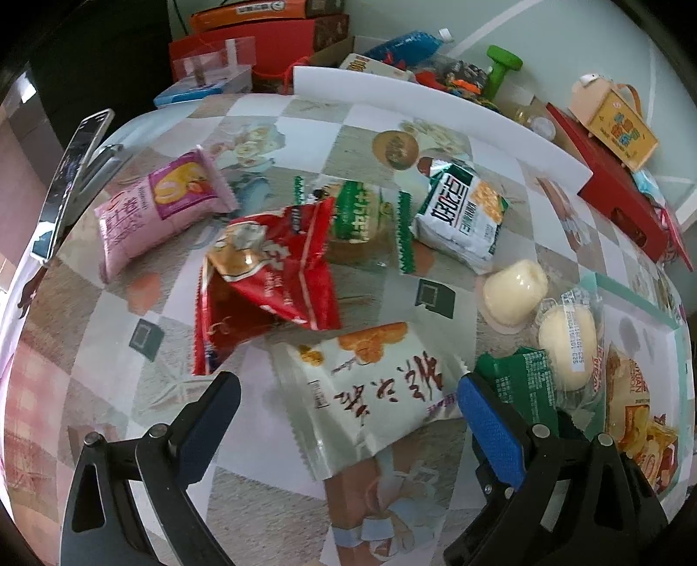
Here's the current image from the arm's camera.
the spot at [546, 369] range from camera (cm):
11
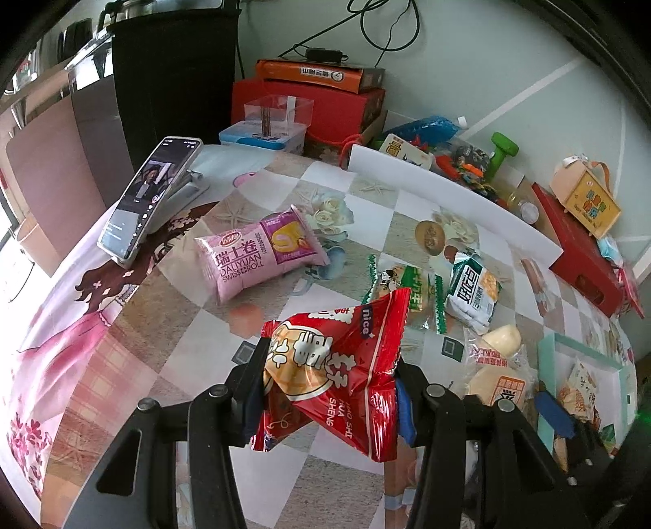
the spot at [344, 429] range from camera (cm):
8
